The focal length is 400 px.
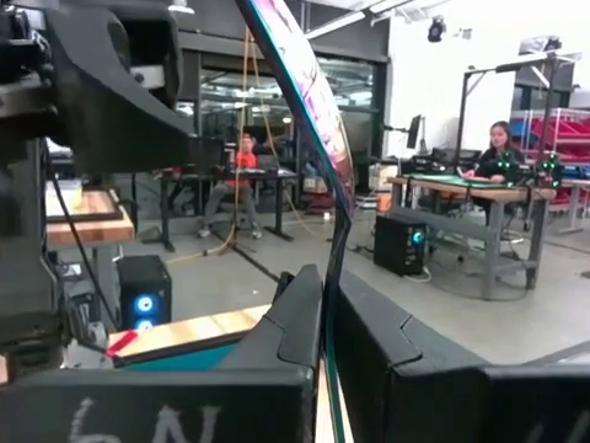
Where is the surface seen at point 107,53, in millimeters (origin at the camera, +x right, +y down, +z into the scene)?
(-66, -59, 140)

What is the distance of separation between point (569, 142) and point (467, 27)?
1955 millimetres

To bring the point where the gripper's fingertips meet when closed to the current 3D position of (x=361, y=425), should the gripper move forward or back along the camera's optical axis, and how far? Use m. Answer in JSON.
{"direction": "back", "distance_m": 0.032}

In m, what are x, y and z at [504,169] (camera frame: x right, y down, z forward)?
(1.731, -0.431, 3.285)

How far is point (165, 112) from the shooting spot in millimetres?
124

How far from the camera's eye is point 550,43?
4.562 metres

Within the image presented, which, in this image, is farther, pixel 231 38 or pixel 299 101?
pixel 231 38

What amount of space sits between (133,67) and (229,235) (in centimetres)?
440.9

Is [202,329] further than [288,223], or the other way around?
[288,223]

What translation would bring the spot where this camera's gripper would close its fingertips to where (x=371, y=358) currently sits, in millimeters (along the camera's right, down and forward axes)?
(3, 7, -39)

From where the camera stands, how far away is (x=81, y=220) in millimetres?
1408

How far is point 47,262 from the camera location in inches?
17.16

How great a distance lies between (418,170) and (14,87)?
3.926 metres

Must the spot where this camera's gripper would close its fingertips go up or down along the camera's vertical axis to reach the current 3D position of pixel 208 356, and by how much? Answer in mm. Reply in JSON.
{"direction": "down", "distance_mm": 170}

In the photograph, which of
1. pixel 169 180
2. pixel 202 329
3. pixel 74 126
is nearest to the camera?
pixel 74 126

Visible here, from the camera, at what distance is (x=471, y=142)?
4.129 m

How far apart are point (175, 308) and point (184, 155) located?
9.317 feet

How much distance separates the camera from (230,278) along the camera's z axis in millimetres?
3384

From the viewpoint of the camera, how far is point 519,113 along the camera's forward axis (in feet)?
15.336

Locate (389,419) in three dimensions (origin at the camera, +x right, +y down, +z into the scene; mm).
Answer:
(15, 31, 64)

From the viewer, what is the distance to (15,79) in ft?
0.481

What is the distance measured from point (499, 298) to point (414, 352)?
3413 millimetres

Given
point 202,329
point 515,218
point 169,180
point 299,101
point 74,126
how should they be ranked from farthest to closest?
point 169,180 > point 515,218 > point 202,329 > point 74,126 > point 299,101

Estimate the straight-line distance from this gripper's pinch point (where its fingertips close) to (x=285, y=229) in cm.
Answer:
489.0

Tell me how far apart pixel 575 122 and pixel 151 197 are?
5.313 m

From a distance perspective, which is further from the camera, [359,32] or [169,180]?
[359,32]

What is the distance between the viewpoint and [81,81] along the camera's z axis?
0.133m
